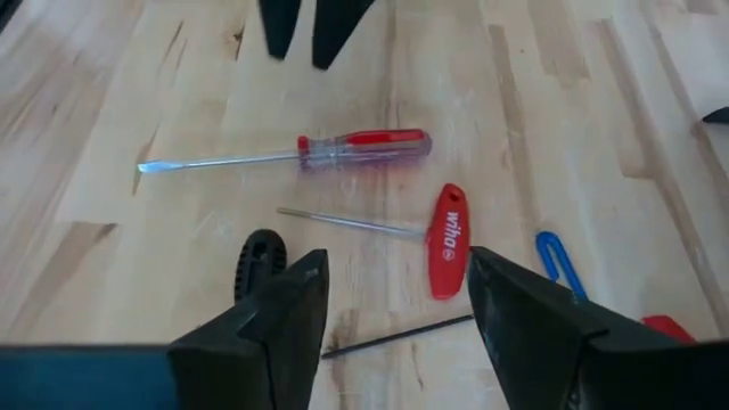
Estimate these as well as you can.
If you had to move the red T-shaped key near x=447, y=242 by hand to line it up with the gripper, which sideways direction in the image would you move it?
left
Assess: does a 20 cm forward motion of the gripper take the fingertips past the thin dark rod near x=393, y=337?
yes
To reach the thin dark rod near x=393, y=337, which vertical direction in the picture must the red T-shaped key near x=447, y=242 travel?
down
